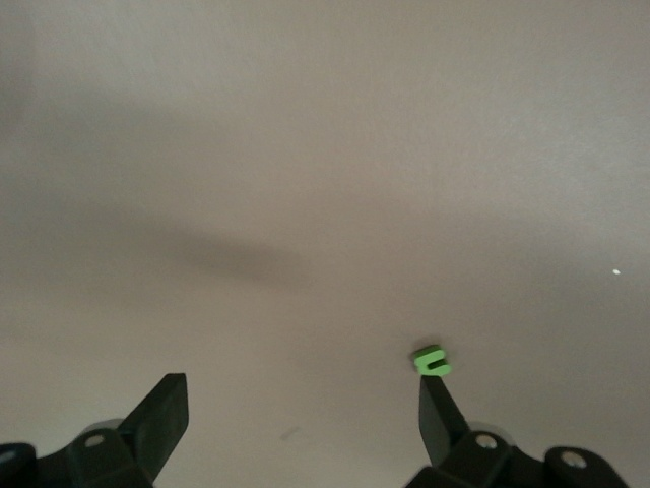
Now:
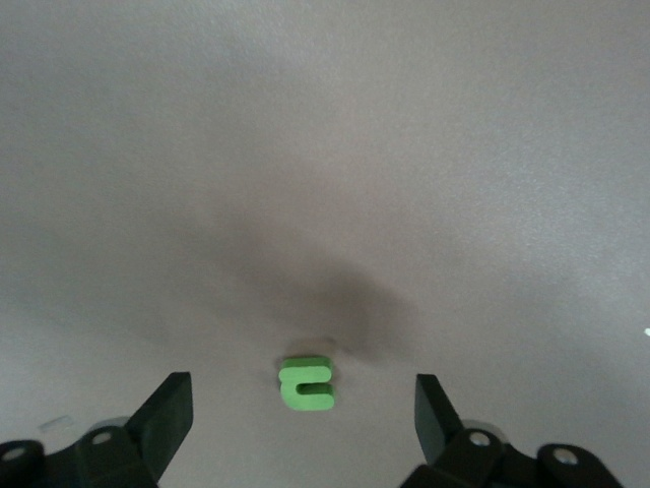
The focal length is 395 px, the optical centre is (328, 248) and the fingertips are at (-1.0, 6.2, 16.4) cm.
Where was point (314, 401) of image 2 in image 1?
[439, 370]
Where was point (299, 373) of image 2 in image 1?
[425, 358]
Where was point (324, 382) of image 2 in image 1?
[441, 359]
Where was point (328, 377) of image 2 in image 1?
[443, 355]
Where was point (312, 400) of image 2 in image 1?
[437, 370]
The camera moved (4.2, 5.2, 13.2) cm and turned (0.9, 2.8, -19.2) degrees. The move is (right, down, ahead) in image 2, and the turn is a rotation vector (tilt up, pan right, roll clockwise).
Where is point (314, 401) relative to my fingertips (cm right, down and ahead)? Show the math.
Same point in image 1: (439, 370)
Lens distortion: small
With the camera's turn undone = (439, 370) rotated by (-0.9, -2.8, 19.2) degrees = (372, 402)
Disparity in x = 372 - 314 = 58 px
Pixels from centre = 372 - 328 = 44 px
Depth = (focal length * move right - pixels from centre * move ahead) / disparity = (395 * 4.2 - 44 * 13.2) / 58 = (1659 - 580.8) / 58 = 1078.2 / 58 = 18.6 cm
Right of the camera = (x - centre x) * depth / focal length = (314 - 328) * 18.6 / 395 = -0.7 cm
Down from the camera = (y - centre y) * depth / focal length = (401 - 248) * 18.6 / 395 = 7.2 cm
Offset = (right, down, depth) - fingertips = (-0.7, 7.2, 18.6) - (-1.0, 6.2, 16.4) = (0.3, 1.0, 2.2) cm
Between the fingers? no
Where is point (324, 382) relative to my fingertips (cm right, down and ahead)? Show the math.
Same point in image 1: (441, 359)
Lens distortion: small
With the camera's turn undone = (441, 359) rotated by (-0.9, -2.8, 19.2) degrees = (378, 392)
Disparity in x = 378 - 324 = 54 px
Pixels from centre = 378 - 328 = 50 px
Depth = (focal length * move right - pixels from centre * move ahead) / disparity = (395 * 4.2 - 50 * 13.2) / 54 = (1659 - 660) / 54 = 999 / 54 = 18.5 cm
Right of the camera = (x - centre x) * depth / focal length = (324 - 328) * 18.5 / 395 = -0.2 cm
Down from the camera = (y - centre y) * depth / focal length = (382 - 248) * 18.5 / 395 = 6.3 cm
Offset = (right, down, depth) - fingertips = (-0.2, 6.3, 18.5) - (-1.0, 6.2, 16.4) = (0.8, 0.1, 2.1) cm
Between the fingers? no
